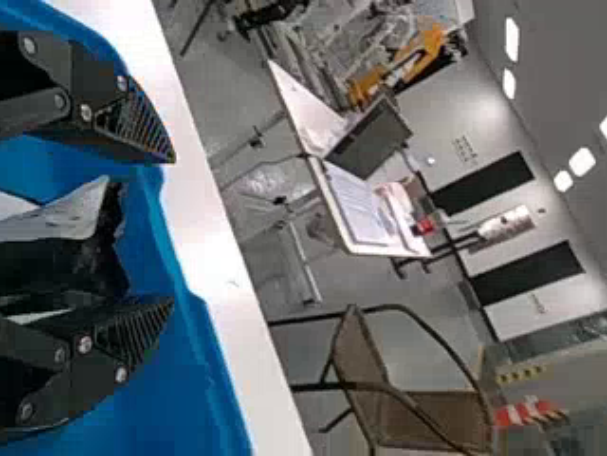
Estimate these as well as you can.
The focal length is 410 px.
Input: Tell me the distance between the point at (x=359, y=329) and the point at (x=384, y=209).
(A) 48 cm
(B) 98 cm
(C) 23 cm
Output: A
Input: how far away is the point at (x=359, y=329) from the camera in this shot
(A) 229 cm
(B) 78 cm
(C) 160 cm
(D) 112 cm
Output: C
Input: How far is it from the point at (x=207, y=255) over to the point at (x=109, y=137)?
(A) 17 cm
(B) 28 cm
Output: B
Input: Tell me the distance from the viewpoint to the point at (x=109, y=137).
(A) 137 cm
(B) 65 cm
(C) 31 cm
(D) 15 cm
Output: D
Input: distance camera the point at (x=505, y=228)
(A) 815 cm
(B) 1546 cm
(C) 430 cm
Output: A
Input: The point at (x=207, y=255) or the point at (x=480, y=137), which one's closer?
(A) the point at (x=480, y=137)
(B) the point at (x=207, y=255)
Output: B
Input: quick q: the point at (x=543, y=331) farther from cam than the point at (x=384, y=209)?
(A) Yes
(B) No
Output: A
